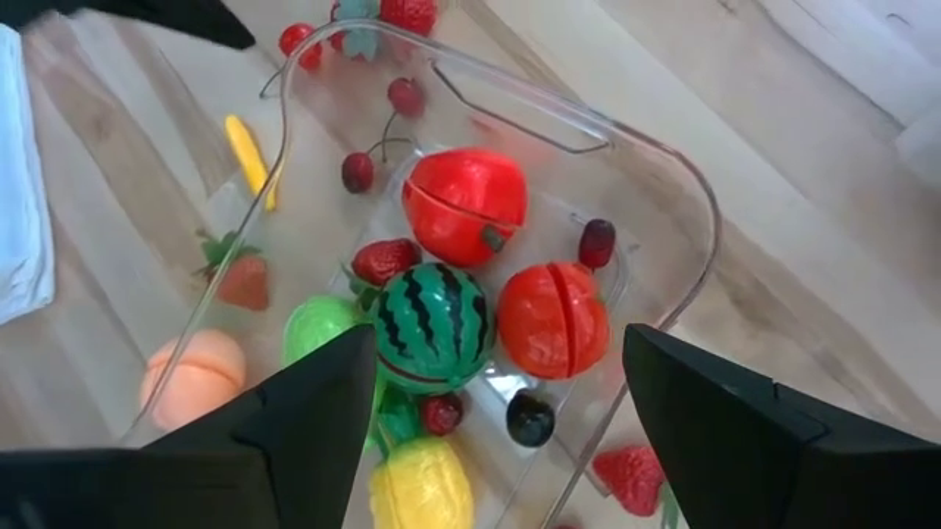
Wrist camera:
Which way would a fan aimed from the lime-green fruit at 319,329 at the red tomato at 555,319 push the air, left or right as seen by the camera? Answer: right
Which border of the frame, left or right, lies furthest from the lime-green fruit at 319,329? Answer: right
